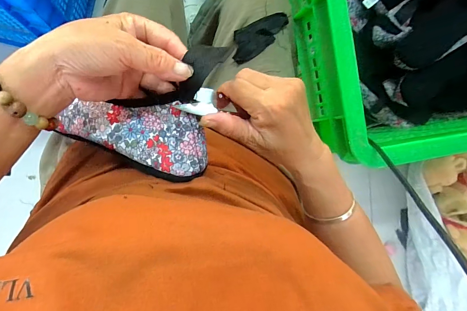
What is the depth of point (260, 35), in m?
0.398
